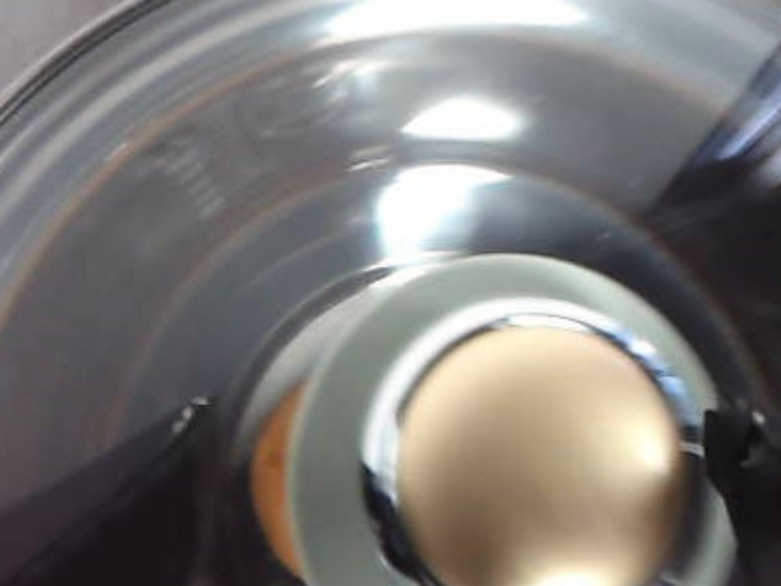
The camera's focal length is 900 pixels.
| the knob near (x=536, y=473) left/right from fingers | right by 1 cm |
